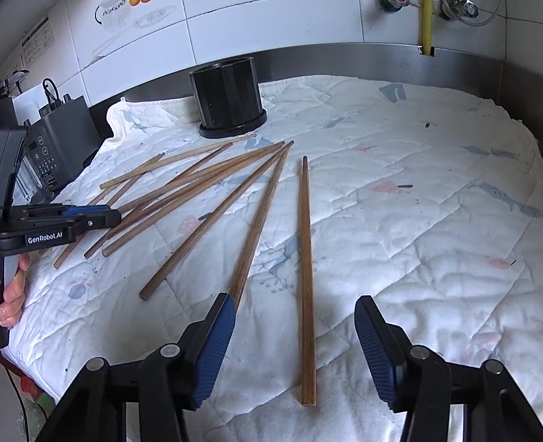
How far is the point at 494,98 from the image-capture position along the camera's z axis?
36.1 cm

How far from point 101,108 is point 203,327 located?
0.65 metres

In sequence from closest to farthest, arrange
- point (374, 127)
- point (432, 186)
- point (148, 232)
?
point (432, 186), point (148, 232), point (374, 127)

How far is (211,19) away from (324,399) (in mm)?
577

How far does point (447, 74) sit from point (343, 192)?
395 mm

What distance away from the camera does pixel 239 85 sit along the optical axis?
1.147 ft

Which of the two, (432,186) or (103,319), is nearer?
(103,319)

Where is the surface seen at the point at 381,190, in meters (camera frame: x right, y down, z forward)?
(0.095, -0.027, 0.217)

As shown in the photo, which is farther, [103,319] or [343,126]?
[343,126]

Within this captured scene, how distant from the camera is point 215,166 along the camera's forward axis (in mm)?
305

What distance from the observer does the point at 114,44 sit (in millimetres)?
430

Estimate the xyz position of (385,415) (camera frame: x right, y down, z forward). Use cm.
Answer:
(5.0, 8.9, 8.9)

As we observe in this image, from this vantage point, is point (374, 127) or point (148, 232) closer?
point (148, 232)

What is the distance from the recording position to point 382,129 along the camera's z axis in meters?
0.32

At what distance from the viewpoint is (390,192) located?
8.40 inches

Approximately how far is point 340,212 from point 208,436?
0.18 m

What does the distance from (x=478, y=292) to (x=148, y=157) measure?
454mm

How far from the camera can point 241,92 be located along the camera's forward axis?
35.7 centimetres

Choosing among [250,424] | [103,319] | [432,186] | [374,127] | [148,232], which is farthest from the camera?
[374,127]

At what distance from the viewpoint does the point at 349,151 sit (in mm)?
286

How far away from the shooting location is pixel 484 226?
159 mm

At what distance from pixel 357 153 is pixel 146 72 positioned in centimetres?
49.8

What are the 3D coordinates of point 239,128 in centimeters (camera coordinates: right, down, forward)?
(-5.0, -13.8, 38.3)
